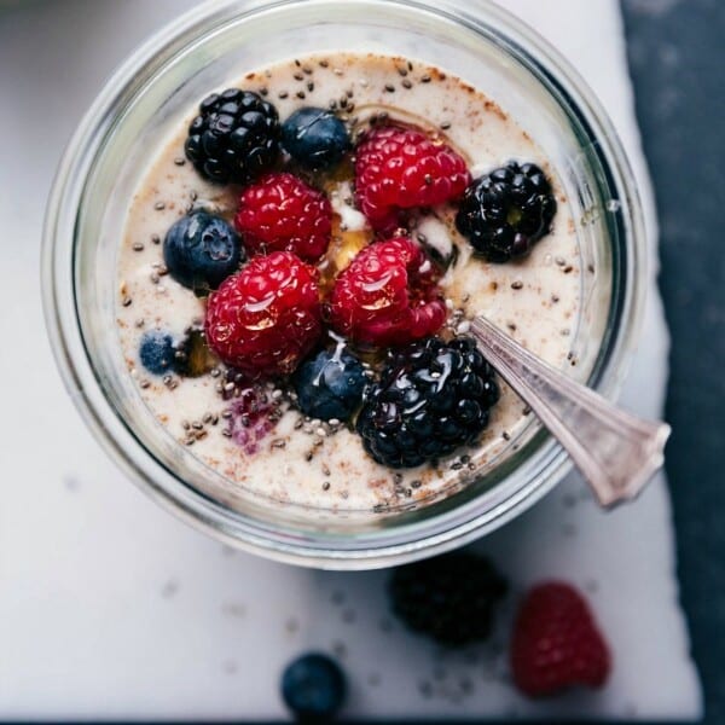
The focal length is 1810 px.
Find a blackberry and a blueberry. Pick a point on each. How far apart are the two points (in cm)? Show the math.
Blackberry: at (427, 402), depth ≈ 32.7 cm
Blueberry: at (202, 251), depth ≈ 34.3 cm
Offset across the image ≈ 5.1 cm
Depth offset = 34.3 − 32.7 = 1.6 cm
Straight-line distance = √(offset across the image² + depth offset²) = √(5.1² + 1.6²) = 5.3 cm
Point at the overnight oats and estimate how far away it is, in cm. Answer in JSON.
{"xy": [344, 282], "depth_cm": 33.5}
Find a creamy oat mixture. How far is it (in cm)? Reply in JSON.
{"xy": [465, 289], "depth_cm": 35.3}
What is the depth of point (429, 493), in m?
0.36
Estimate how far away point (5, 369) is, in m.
0.40
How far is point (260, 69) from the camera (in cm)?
35.7
